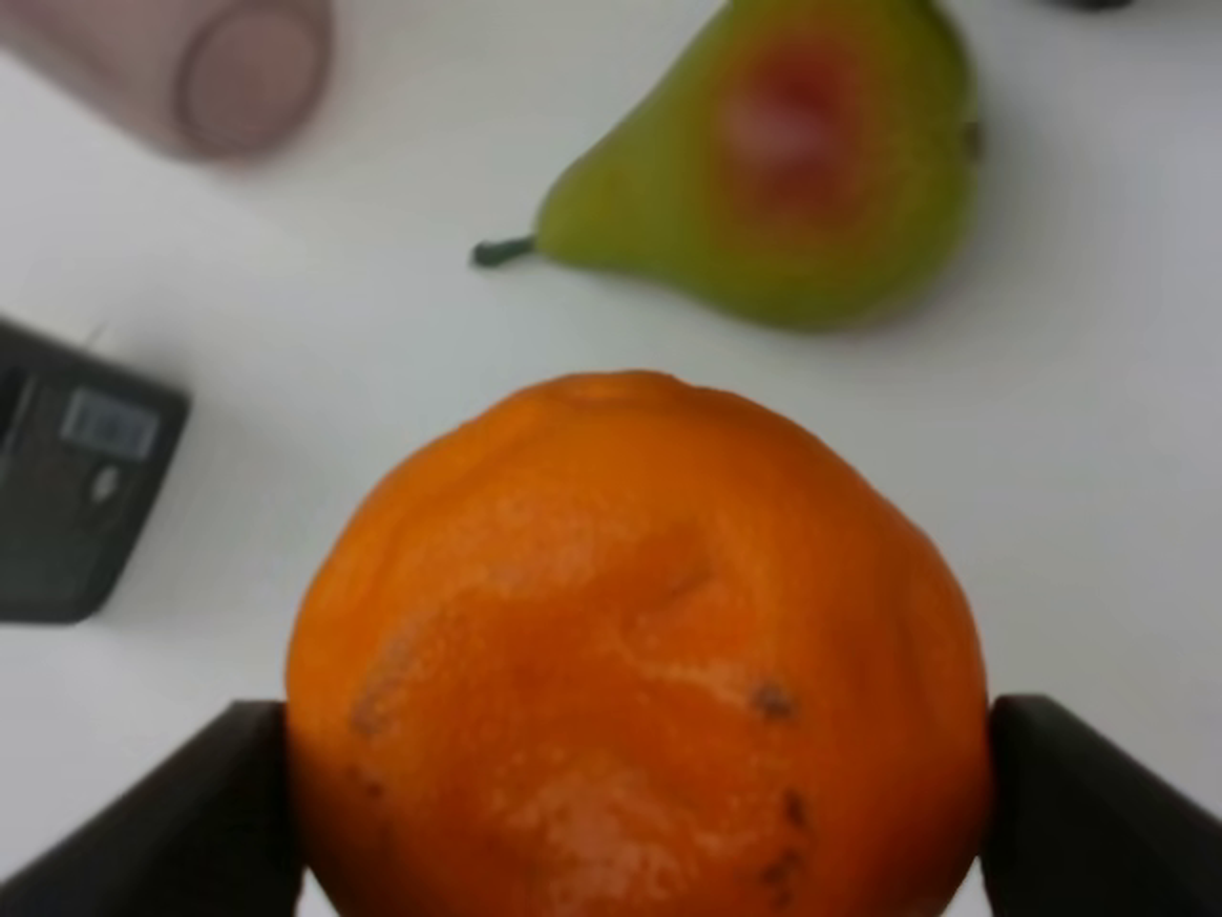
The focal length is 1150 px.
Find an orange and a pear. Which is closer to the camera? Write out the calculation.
Orange: pixel (638, 650), depth ~ 9.5 cm
Pear: pixel (789, 155), depth ~ 20.8 cm
Depths: 9.5 < 20.8
Closer: orange
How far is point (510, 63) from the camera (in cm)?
29.0
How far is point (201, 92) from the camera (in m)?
0.269
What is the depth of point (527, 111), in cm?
28.7
